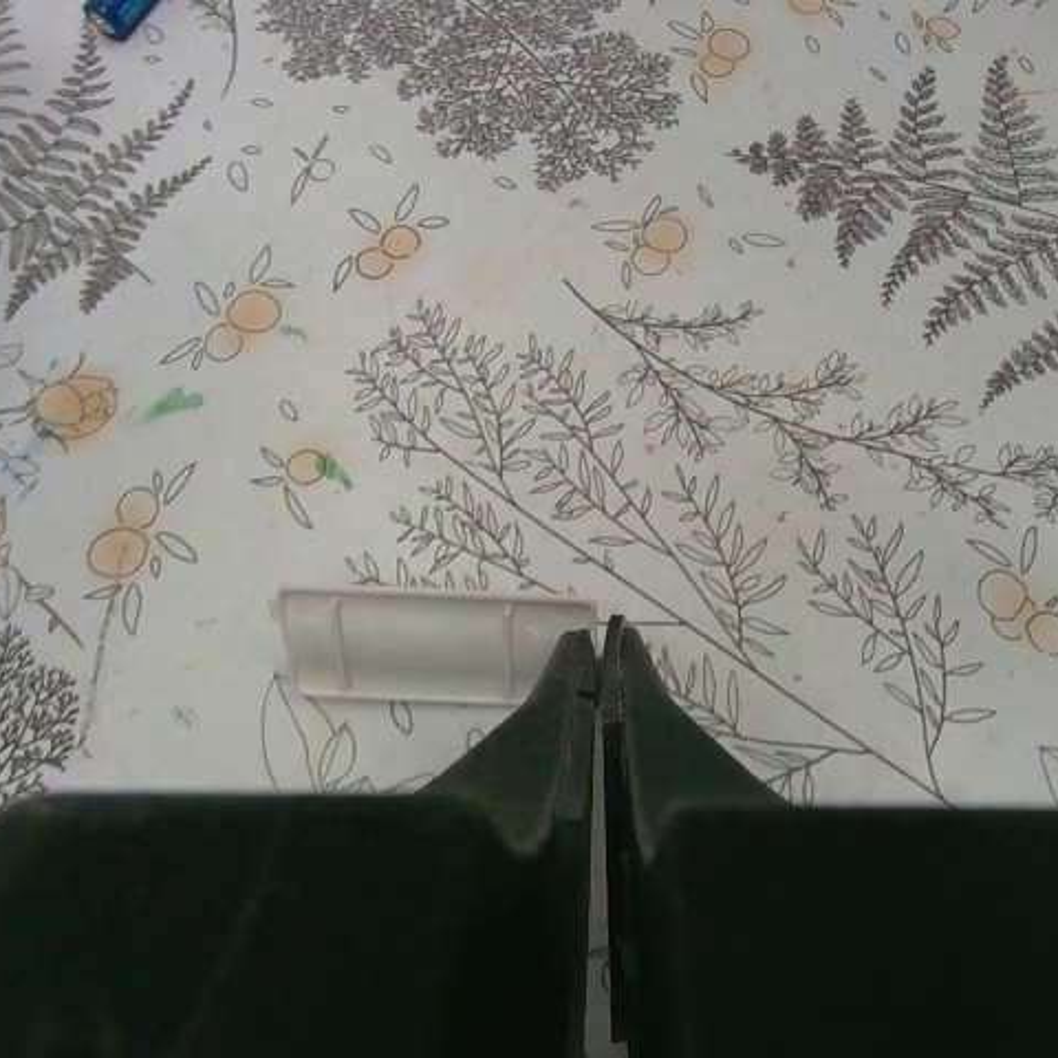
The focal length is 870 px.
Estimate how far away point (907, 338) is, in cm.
18.1
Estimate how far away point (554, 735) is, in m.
0.10
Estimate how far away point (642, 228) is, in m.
0.20
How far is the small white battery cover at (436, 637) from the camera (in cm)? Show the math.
Actual size ≈ 2.2 cm
Opposite edges: (434, 704), (439, 591)
Size in the image = √((439 − 434)² + (704 − 591)²) = 113 px
Depth = focal length × actual size / size in the image = 870 × 2.2 / 113 = 16.9 cm
